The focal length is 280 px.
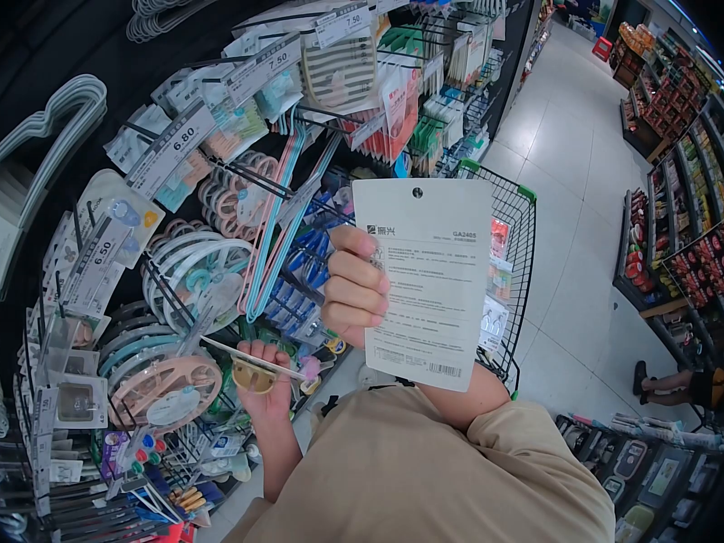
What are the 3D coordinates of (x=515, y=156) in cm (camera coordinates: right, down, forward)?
(129.9, -96.9, 193.3)

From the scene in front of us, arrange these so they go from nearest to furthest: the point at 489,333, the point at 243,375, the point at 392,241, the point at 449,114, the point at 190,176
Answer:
the point at 392,241 → the point at 243,375 → the point at 190,176 → the point at 489,333 → the point at 449,114

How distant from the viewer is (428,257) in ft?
0.66

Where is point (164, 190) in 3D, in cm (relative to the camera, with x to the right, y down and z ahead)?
(-34.1, -14.4, 37.9)

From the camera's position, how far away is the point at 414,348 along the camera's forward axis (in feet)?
0.76

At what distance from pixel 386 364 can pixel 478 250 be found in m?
0.14

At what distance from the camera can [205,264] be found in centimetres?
55.9

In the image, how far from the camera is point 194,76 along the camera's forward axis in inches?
11.59

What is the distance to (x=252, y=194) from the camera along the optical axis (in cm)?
62.5

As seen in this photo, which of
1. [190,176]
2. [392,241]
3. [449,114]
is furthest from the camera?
[449,114]

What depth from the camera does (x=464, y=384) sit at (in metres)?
0.22

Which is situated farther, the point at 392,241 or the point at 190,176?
the point at 190,176

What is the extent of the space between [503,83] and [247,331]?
1.96m

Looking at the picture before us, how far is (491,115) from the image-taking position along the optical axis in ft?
5.01

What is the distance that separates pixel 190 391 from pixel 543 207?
7.604 feet

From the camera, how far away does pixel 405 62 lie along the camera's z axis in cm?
53.6

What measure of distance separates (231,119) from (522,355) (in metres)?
1.83

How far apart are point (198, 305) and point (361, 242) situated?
0.55 metres

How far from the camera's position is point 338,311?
217 mm

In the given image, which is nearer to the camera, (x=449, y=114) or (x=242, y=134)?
(x=242, y=134)

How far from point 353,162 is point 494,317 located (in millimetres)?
822

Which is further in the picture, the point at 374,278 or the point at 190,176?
the point at 190,176

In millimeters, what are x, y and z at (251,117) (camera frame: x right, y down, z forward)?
(-187, -268, 399)
